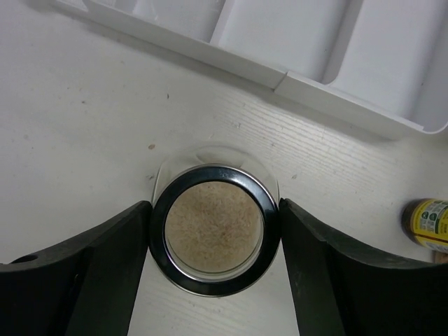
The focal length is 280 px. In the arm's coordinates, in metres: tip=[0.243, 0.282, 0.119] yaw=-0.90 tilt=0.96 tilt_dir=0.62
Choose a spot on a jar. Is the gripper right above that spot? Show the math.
Jar: pixel (214, 234)
Where the gripper would land: (215, 205)
Offset right in the picture ≈ -0.001 m
Offset up in the picture ≈ -0.013 m
Picture right, in the arm's axes = (cos(yaw), sin(yaw)) = (cos(-0.90), sin(-0.90)) = (0.622, -0.783)
Picture up, in the arm's axes = (-sin(yaw), cos(yaw)) = (0.783, 0.622)
Move = offset right × picture right + offset up × picture up = -0.001 × (0.622, -0.783) + (-0.013) × (0.783, 0.622) = (-0.011, -0.007) m
Goal = tip + move = (0.243, 0.282) + (-0.011, -0.007) = (0.232, 0.275) m
Distance to move = √((-0.011)² + (-0.007)²) = 0.013 m
Lined up (within 0.02 m)? 0.013 < 0.02, so yes
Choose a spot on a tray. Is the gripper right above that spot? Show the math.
Tray: pixel (280, 28)
Where the gripper would land: (215, 205)
Offset right in the picture ≈ 0.062 m
Offset up in the picture ≈ 0.156 m
Picture right, in the arm's axes = (cos(yaw), sin(yaw)) = (cos(-0.90), sin(-0.90)) = (0.622, -0.783)
Picture up, in the arm's axes = (-sin(yaw), cos(yaw)) = (0.783, 0.622)
Move = offset right × picture right + offset up × picture up = 0.062 × (0.622, -0.783) + 0.156 × (0.783, 0.622) = (0.161, 0.048) m
Goal = tip + move = (0.243, 0.282) + (0.161, 0.048) = (0.404, 0.330) m
Distance to move = √(0.161² + 0.048²) = 0.168 m
Lined up (within 0.02 m)? 0.168 ≥ 0.02, so no
